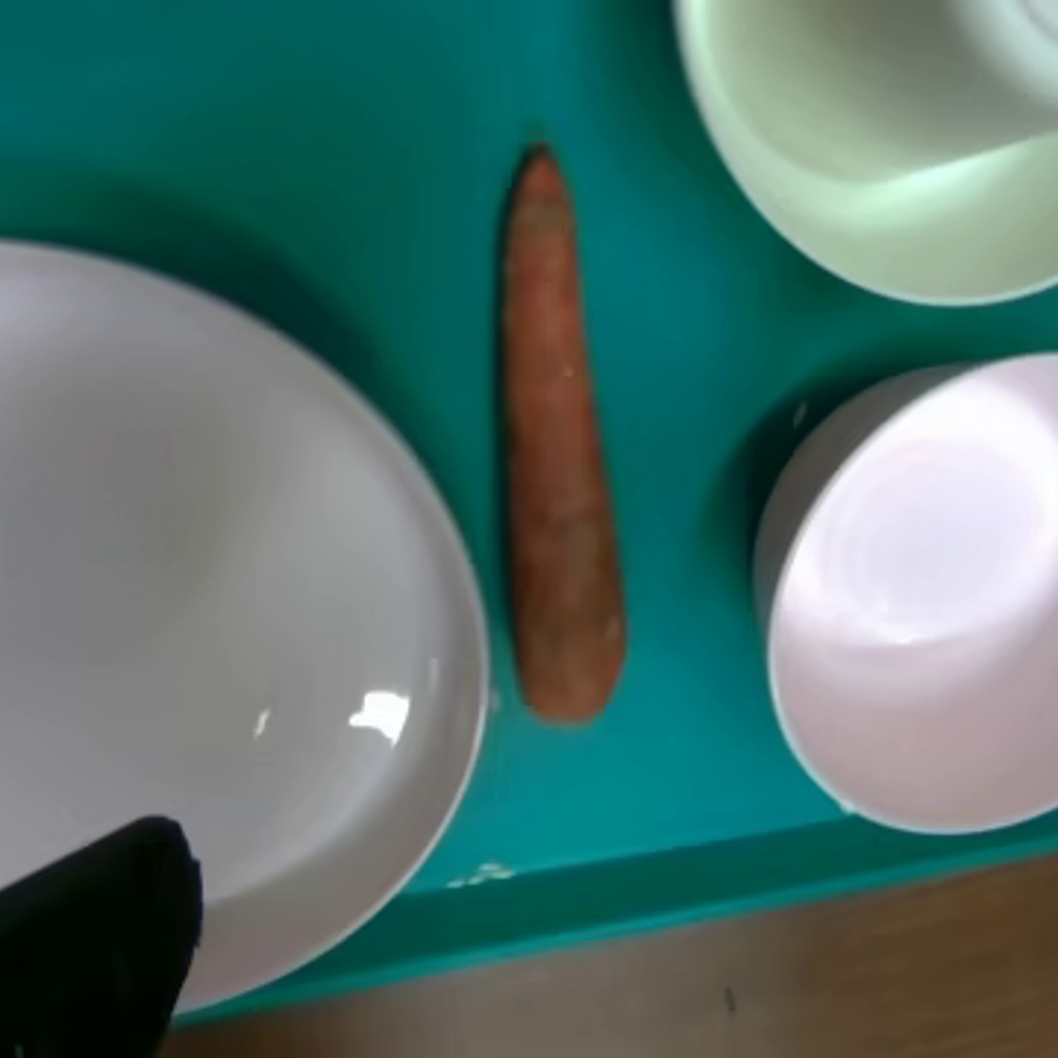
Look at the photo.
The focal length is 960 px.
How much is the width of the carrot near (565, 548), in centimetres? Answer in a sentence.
Measured across, the carrot near (565, 548) comes to 2.0 centimetres.

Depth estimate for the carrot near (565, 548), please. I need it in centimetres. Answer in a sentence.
From the viewpoint of this photo, the carrot near (565, 548) is 21.5 centimetres away.

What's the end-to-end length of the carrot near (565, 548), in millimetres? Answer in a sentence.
Tip to tip, the carrot near (565, 548) measures about 128 millimetres.

